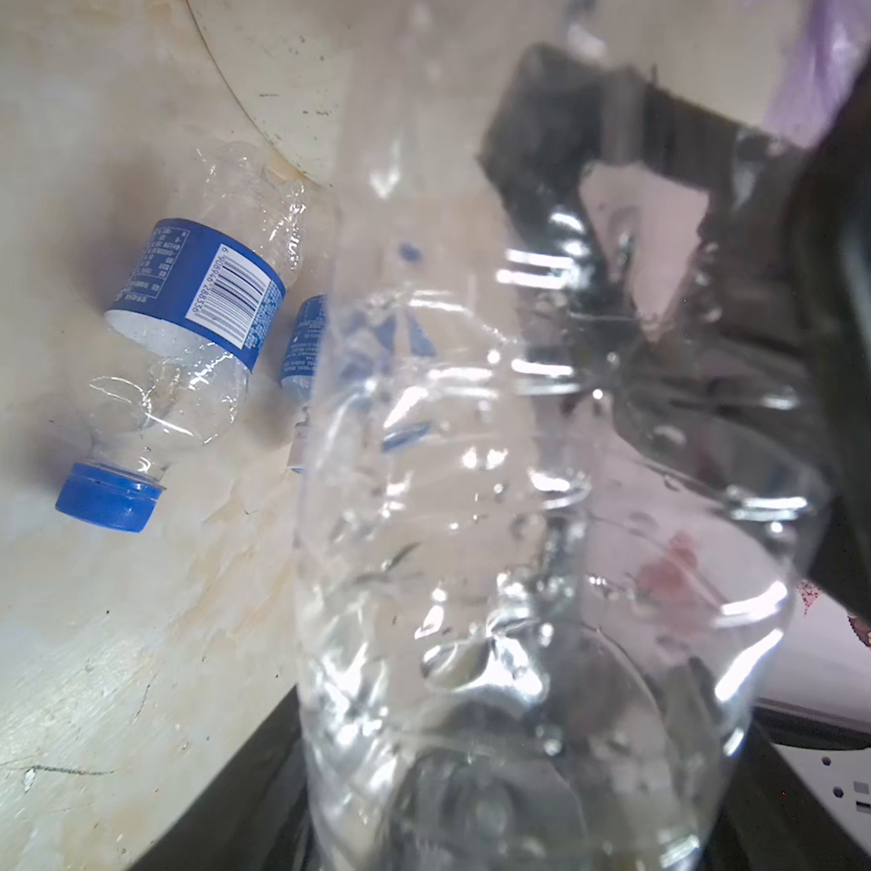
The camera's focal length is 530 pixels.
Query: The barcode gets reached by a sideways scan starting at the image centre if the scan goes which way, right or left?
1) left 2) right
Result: 1
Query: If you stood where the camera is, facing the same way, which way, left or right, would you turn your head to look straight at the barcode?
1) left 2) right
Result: 1
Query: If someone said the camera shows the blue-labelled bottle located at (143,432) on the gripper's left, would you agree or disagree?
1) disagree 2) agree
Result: 2
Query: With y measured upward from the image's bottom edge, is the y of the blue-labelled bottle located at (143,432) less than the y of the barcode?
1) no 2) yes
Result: 2
